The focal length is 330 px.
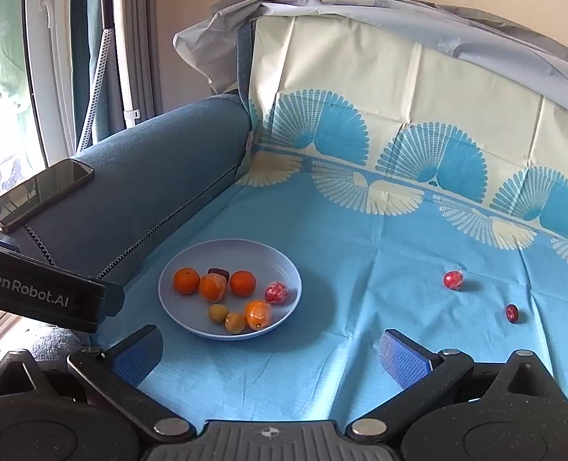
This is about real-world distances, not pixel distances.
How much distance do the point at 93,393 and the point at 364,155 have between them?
775mm

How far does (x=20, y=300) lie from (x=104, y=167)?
0.407 metres

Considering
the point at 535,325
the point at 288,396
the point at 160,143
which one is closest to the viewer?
the point at 288,396

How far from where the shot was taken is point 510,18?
0.604 m

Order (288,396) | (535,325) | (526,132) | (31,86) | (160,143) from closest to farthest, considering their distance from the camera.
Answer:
1. (288,396)
2. (535,325)
3. (160,143)
4. (526,132)
5. (31,86)

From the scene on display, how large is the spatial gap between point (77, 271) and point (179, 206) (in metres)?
0.247

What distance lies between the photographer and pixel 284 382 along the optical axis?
0.357 m

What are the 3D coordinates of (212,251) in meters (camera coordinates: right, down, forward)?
(-0.112, 0.032, 0.519)

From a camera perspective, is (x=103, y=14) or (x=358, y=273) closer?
(x=358, y=273)

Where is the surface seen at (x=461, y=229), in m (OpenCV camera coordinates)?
(0.380, -0.006, 0.645)

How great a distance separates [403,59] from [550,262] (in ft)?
1.835

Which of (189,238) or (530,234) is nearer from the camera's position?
(189,238)

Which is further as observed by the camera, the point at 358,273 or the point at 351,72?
the point at 351,72

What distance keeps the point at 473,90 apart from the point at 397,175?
11.22 inches

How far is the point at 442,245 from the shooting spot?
0.596m

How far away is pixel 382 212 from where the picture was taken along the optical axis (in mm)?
683

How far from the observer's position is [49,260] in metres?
0.328

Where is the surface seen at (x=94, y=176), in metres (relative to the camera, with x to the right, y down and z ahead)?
(-0.268, -0.081, 0.419)

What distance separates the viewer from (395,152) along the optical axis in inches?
29.29

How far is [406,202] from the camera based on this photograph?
0.717m

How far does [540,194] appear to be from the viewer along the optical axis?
0.642 metres

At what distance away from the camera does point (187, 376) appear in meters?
0.353

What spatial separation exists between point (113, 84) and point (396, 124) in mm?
816
